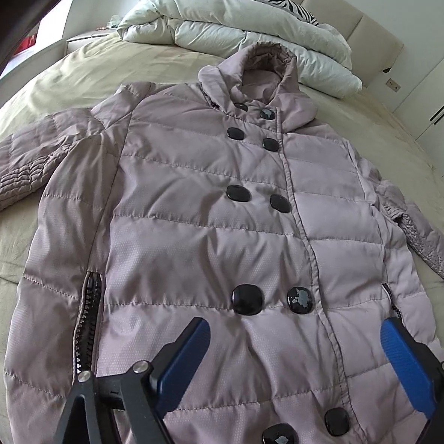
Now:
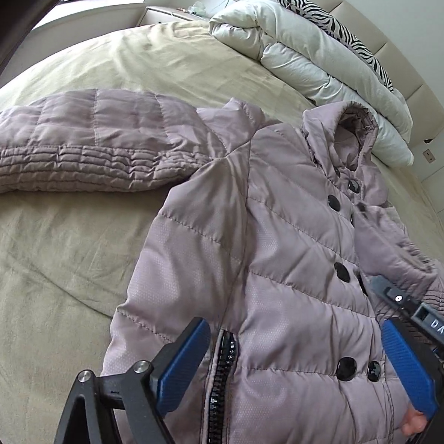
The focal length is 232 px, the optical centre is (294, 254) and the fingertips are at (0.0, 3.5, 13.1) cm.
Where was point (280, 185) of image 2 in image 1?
[160, 135]
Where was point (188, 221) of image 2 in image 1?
[58, 192]
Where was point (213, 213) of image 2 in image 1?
[76, 178]
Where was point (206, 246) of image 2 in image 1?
[69, 206]
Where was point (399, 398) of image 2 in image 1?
[351, 334]
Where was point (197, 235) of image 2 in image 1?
[64, 199]
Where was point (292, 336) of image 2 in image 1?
[145, 263]
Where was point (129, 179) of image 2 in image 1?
[29, 183]
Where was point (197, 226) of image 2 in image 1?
[65, 193]
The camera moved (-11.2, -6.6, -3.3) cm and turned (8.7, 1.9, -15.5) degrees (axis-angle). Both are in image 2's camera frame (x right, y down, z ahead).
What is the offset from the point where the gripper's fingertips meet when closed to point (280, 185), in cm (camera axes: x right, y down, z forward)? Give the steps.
Same point in image 1: (160, 135)
Lens distortion: too large to triangulate
Estimated depth ≈ 26.2 cm
Right of the camera ≈ -1.7 cm
Down from the camera ≈ -8.1 cm
Offset = (right, down, depth) - fingertips = (-1.7, -8.1, 26.2) - (0.0, 3.5, 13.1) = (-1.7, -11.6, 13.1) cm
Would closing now pinch that exact spot? no
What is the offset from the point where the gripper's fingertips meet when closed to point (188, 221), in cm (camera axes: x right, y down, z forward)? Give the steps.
Same point in image 1: (58, 192)
Lens distortion: too large to triangulate
Estimated depth ≈ 15.1 cm
Right of the camera ≈ -7.6 cm
Down from the camera ≈ -2.3 cm
Offset = (right, down, depth) - fingertips = (-7.6, -2.3, 15.1) - (0.0, 3.5, 13.1) = (-7.6, -5.8, 2.0) cm
Would closing now pinch that exact spot? no
